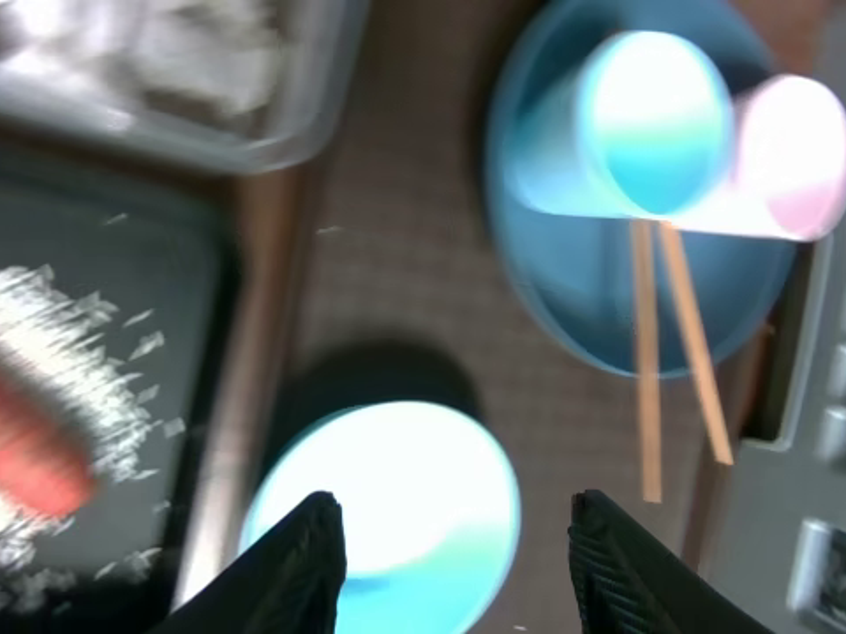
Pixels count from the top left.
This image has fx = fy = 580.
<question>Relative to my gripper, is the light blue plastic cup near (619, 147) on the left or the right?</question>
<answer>I'd say right.</answer>
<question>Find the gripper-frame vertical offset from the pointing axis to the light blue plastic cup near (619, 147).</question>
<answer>Move 1.0 inches up.</answer>
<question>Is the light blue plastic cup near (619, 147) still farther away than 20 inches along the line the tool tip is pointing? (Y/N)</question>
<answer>N.</answer>
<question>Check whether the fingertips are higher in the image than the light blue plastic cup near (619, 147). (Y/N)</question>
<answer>N.</answer>
